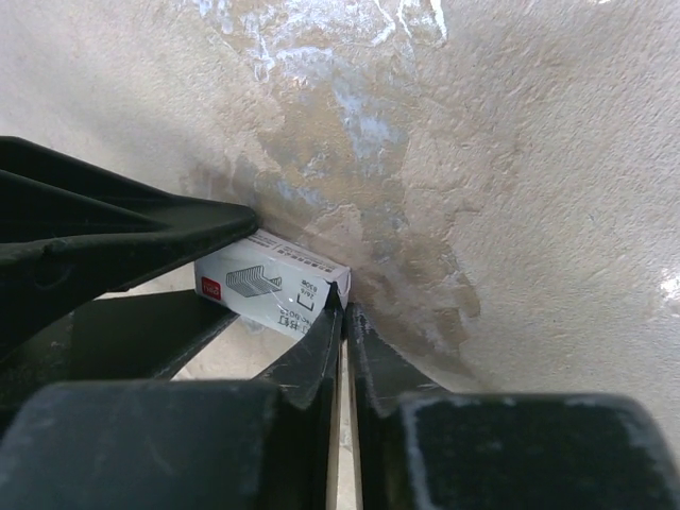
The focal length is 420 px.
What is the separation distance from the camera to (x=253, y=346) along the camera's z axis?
0.191m

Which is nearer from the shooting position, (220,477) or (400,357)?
(220,477)

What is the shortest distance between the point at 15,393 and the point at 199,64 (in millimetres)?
116

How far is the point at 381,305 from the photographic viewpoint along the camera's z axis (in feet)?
0.484

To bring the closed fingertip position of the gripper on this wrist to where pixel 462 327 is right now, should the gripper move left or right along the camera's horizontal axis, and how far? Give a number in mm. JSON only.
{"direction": "right", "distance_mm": 39}

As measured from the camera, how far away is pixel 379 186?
130mm

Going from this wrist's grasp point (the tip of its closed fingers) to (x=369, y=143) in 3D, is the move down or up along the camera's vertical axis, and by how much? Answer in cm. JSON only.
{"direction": "up", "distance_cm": 5.3}

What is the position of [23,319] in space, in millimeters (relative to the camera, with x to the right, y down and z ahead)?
(-64, 11, 82)

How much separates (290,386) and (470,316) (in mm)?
75

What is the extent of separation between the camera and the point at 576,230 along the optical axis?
0.108 meters

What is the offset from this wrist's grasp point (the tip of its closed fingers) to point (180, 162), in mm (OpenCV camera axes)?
(-66, -58, 18)

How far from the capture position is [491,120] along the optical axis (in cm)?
10.8

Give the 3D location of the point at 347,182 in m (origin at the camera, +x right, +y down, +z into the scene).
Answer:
(0.000, -0.026, 0.135)

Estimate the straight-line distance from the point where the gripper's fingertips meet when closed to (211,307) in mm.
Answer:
51

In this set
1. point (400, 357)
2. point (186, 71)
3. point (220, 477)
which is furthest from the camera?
point (186, 71)

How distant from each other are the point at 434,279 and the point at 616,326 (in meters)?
0.052

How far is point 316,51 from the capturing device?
0.402 feet

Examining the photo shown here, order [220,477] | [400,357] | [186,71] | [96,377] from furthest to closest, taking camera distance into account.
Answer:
1. [186,71]
2. [96,377]
3. [400,357]
4. [220,477]

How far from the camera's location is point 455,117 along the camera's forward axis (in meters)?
0.112

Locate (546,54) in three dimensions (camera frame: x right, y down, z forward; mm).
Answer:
(46, -48, 96)

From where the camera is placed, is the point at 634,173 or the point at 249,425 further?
the point at 634,173

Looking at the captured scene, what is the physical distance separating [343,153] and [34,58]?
160 millimetres

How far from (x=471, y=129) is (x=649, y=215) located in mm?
48

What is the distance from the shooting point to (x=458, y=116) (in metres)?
0.111

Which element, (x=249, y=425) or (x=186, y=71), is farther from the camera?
(x=186, y=71)

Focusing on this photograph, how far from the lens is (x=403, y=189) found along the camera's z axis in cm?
12.7
